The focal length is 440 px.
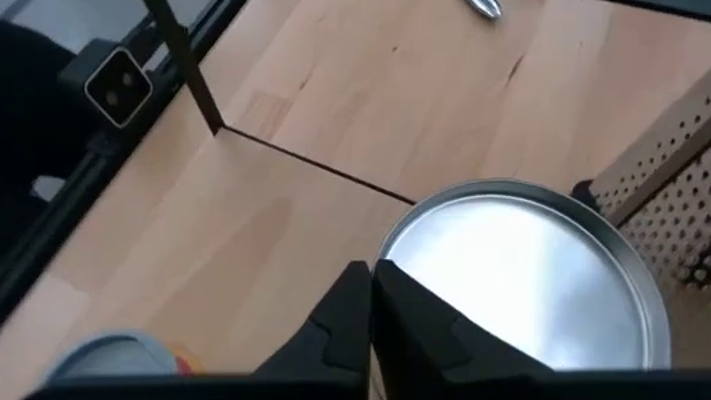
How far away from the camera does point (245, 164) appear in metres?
0.25

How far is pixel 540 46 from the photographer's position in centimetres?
32.6

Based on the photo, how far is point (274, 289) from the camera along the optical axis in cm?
21.1

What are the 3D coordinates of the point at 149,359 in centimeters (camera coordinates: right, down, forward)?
(-8.3, 6.4, 17.0)

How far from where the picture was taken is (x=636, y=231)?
8.73 inches

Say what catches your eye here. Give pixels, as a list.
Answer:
- tomato can [518,278]

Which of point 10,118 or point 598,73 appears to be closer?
point 598,73

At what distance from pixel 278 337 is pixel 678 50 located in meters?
0.33

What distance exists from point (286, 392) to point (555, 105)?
0.31 metres

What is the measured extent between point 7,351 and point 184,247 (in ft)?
0.47

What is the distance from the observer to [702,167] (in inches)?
7.04

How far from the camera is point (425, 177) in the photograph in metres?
0.28

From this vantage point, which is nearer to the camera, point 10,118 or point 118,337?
point 118,337

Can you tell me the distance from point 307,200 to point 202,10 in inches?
9.50

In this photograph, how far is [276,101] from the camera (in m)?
0.32

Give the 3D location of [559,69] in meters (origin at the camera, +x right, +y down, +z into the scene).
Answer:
(0.144, -0.092, 0.315)

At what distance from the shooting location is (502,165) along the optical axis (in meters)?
0.28

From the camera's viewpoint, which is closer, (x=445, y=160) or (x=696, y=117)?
(x=696, y=117)
